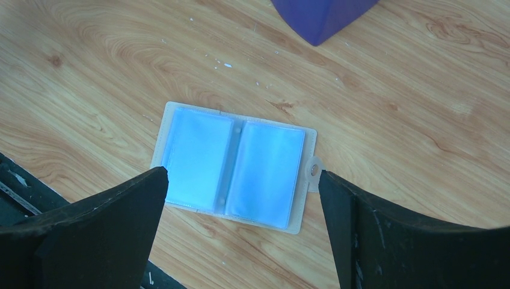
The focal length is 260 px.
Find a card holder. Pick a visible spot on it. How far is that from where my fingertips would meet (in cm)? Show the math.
Where the fingertips would meet: pixel (242, 174), depth ≈ 14.9 cm
Card holder: pixel (238, 159), depth ≈ 25.3 cm
Forward = object depth − fingertip depth = 25.3 − 14.9 = 10.4 cm
Right of the fingertips ≈ -0.8 cm
Down from the fingertips ≈ -0.2 cm
Total distance = √(forward² + right² + down²) = √(10.4² + (-0.8)² + (-0.2)²) = 10.4 cm
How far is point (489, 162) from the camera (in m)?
0.248
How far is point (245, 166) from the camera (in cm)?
25.1
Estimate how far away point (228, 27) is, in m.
0.284
